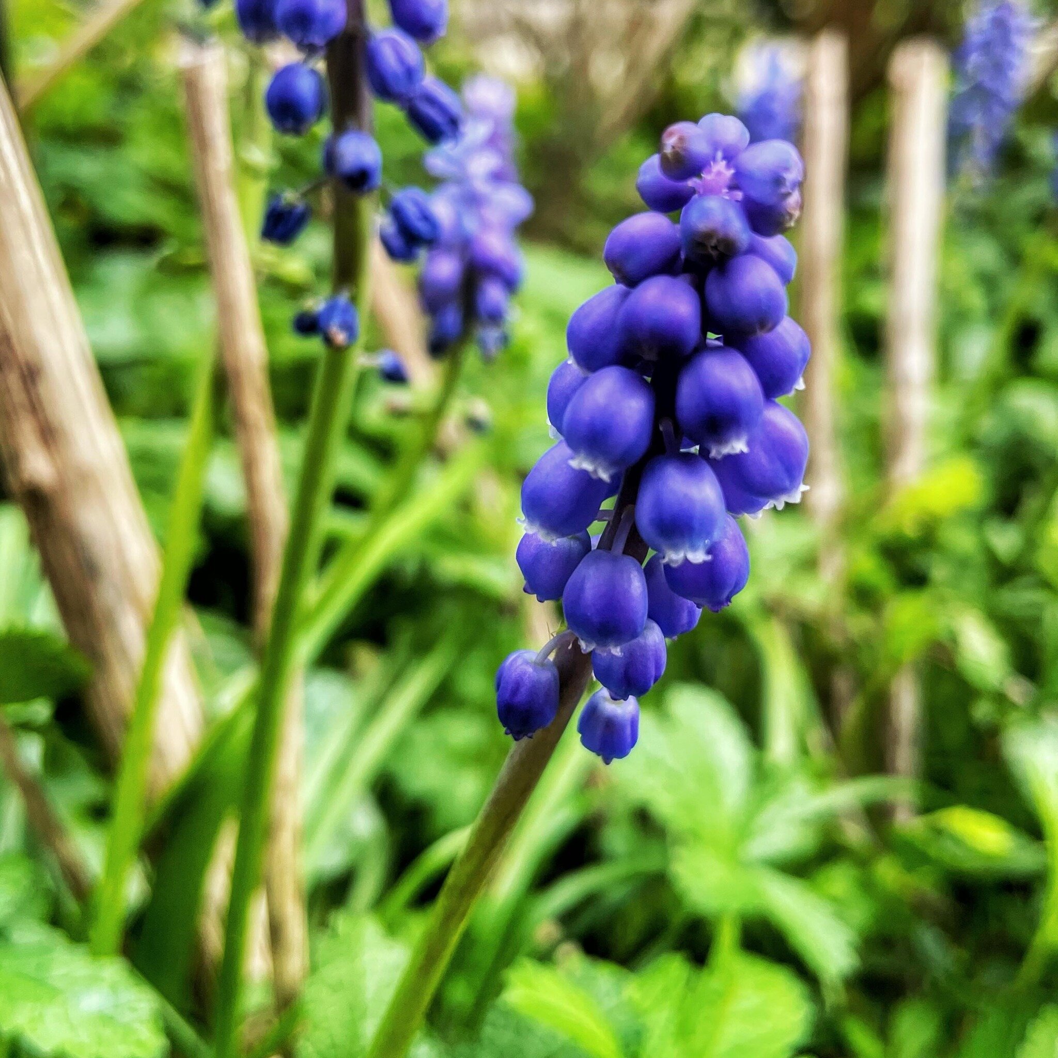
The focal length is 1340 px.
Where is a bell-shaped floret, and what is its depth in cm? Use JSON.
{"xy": [714, 571], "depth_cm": 7.8}
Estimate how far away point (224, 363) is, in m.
0.132
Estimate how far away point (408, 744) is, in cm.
17.3
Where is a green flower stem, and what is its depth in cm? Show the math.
Location: (153, 669)
Edge pixels: (98, 952), (213, 347)
Span in pixels = √((213 − 98)² + (952 − 347)²) = 616 px
Physical span ≈ 5.6 cm
Depth = focal length × physical span ÷ span in pixels = 1340 × 5.6 ÷ 616 = 12.2 cm
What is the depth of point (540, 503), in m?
0.078
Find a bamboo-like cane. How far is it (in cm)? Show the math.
Location: (258, 473)
Edge pixels: (214, 43), (295, 992)
Span in pixels = √((295 − 214)² + (992 − 43)²) = 952 px
Physical span ≈ 9.4 cm
Depth = focal length × physical span ÷ span in pixels = 1340 × 9.4 ÷ 952 = 13.2 cm
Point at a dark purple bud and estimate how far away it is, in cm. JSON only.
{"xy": [609, 421], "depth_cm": 7.4}
